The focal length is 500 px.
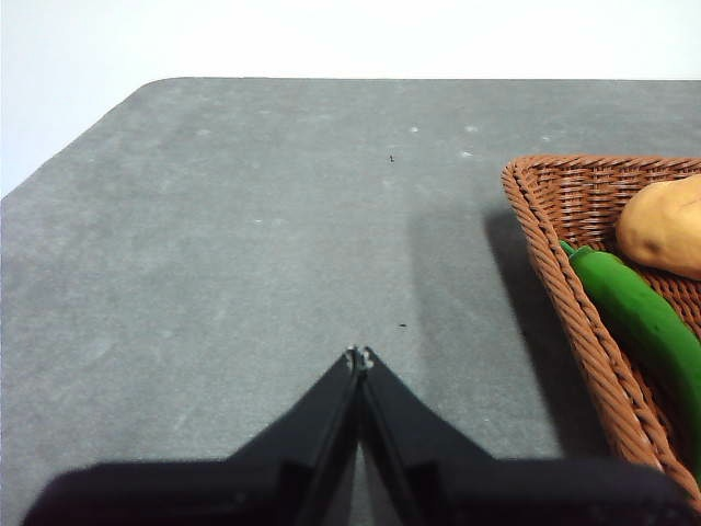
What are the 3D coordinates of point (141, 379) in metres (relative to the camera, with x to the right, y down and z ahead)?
(-0.117, 0.063, 0.270)

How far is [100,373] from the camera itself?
273 mm

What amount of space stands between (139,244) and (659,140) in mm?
529

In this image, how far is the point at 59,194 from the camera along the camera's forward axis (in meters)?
0.439

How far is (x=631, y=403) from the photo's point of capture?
18.3 cm

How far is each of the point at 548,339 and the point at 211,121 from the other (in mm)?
458

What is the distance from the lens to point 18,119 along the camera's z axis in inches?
28.77

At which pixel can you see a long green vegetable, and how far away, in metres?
[645,322], 0.251 metres

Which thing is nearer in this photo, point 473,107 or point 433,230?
point 433,230

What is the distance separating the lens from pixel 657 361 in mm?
240

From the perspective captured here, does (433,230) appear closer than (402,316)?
No

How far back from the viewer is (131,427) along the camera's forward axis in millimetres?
245

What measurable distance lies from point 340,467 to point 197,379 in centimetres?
19.5

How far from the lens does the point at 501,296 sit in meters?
0.328

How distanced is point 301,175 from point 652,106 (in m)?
0.462

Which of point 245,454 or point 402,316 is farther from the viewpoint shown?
point 402,316

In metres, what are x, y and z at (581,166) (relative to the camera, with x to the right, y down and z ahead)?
(0.157, -0.069, 0.353)

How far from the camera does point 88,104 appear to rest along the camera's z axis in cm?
72.7

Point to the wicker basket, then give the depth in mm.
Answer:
[587,330], 213 mm
